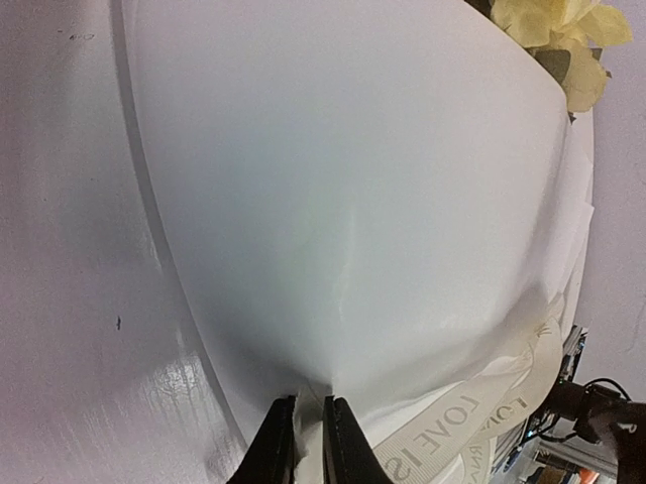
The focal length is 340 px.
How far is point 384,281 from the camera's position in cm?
15.5

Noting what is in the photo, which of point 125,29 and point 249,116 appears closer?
point 125,29

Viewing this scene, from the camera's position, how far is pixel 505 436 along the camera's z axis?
348 mm

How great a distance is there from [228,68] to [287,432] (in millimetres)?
106

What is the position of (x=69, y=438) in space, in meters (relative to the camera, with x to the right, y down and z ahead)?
(-0.084, 0.069, 0.083)

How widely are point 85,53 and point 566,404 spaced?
0.66m

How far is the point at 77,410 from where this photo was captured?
0.278 ft

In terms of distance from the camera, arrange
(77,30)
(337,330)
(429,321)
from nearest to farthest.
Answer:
(77,30) → (337,330) → (429,321)

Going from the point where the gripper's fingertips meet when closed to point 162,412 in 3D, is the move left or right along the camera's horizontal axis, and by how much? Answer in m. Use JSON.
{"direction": "left", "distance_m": 0.055}

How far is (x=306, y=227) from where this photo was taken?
4.96 inches

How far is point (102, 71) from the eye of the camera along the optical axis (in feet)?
0.26

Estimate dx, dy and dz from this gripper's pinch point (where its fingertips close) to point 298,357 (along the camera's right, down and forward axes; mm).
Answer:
(-7, -2, 40)

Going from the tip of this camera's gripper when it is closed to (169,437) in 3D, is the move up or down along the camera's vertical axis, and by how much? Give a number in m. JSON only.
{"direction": "down", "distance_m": 0.023}

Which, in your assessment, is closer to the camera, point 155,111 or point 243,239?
point 155,111

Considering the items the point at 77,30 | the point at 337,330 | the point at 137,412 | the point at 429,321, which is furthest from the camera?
the point at 429,321

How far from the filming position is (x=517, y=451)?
16.47 inches

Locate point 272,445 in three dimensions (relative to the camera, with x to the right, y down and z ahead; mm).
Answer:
(-10, 47, 67)

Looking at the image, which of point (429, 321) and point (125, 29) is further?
point (429, 321)

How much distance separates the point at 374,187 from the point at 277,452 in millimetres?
109

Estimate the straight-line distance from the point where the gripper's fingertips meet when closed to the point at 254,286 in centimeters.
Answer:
4.7

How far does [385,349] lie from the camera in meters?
0.16

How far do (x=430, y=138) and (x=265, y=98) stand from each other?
89 mm

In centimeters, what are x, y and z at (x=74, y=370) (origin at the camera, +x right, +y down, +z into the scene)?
(-7.5, 4.2, 8.4)

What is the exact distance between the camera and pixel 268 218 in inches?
4.59

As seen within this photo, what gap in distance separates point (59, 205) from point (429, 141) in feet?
0.51

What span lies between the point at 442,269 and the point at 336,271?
0.08 m

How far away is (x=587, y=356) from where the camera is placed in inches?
20.96
